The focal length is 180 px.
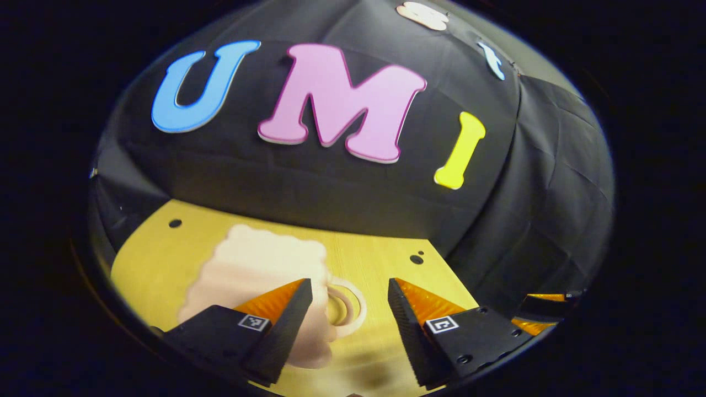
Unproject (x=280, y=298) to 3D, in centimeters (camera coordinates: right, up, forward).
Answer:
(-4.5, -6.9, 9.0)

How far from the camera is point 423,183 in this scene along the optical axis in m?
0.516

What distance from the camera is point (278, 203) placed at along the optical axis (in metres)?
0.489

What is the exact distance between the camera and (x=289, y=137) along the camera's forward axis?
14.52 inches

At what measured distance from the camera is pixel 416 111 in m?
0.371

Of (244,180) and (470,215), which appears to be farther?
(470,215)

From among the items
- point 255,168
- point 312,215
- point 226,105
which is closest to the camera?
point 226,105

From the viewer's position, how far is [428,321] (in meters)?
0.062

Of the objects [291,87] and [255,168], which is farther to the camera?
[255,168]

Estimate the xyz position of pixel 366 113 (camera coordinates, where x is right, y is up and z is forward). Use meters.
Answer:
(0.035, 0.234, 0.359)

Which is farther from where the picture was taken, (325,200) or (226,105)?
(325,200)

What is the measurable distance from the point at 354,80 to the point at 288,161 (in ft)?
0.906

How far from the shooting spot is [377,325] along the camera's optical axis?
1.161 feet

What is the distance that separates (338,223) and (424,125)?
0.425 metres

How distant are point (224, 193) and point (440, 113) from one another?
679 mm

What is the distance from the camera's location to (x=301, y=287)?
0.362ft

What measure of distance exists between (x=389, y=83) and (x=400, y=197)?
0.374 meters

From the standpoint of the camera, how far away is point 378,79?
30.7 centimetres

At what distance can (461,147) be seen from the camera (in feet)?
1.480

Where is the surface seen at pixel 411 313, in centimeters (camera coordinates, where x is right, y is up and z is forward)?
(3.5, -7.2, 7.8)

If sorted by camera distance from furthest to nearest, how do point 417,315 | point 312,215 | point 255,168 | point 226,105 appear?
1. point 312,215
2. point 255,168
3. point 226,105
4. point 417,315

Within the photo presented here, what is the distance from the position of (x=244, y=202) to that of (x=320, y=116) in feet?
1.181

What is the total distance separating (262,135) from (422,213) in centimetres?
56.9
